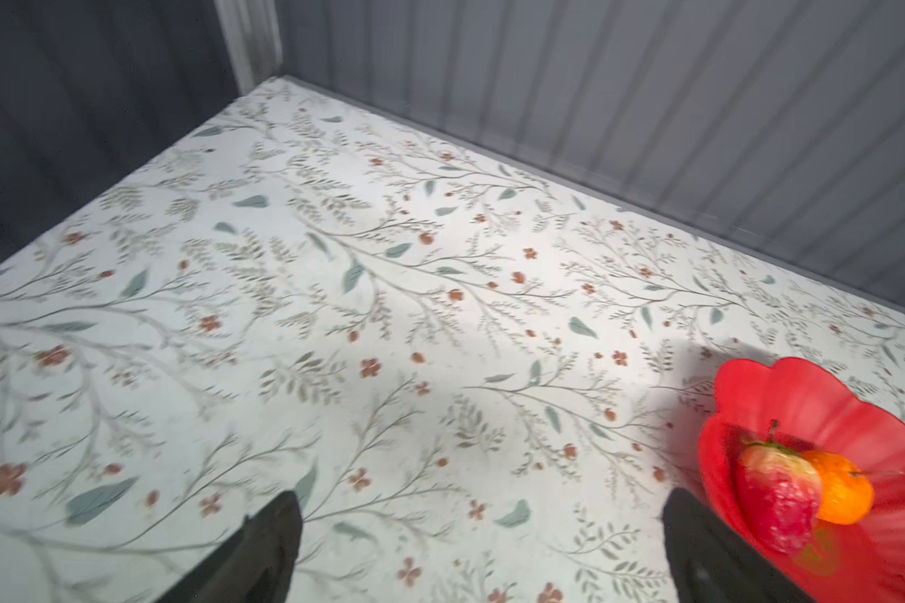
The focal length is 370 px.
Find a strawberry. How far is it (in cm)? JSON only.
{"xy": [776, 479], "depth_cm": 27.4}
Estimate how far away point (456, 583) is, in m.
0.231
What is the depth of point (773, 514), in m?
0.273
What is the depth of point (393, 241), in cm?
37.9
